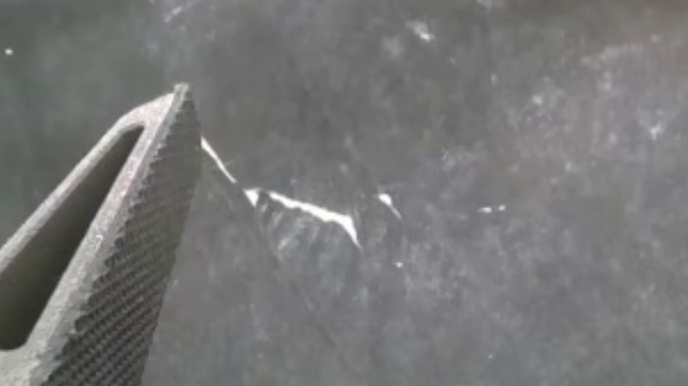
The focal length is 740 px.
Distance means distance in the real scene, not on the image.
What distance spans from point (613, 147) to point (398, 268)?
0.100 meters

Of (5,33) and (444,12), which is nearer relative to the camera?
(444,12)

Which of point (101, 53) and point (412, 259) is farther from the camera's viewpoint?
point (101, 53)

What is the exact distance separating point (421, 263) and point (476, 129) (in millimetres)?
66

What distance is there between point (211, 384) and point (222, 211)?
77mm

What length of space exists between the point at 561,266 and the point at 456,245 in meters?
0.042

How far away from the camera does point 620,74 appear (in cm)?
30.8

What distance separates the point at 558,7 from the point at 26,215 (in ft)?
0.879

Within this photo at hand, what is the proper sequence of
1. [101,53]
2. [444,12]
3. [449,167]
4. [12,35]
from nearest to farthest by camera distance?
1. [449,167]
2. [444,12]
3. [101,53]
4. [12,35]

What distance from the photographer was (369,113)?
13.31 inches

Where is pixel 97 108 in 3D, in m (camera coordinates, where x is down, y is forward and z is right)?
(-0.043, 0.389, -0.124)

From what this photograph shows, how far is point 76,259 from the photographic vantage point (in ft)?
0.322

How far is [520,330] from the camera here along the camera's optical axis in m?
0.268

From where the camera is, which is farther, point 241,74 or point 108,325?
point 241,74

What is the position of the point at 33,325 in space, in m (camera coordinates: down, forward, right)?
(0.016, 0.096, -0.038)

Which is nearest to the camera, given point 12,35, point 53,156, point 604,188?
point 604,188

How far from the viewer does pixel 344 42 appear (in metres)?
0.364

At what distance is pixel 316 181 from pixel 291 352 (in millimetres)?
76

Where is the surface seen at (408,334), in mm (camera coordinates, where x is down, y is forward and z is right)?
(53, 280, 25)

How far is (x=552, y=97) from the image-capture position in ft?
1.027

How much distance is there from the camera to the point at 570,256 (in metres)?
0.276

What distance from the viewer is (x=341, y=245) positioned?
1.009ft

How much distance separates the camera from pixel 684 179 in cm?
27.6
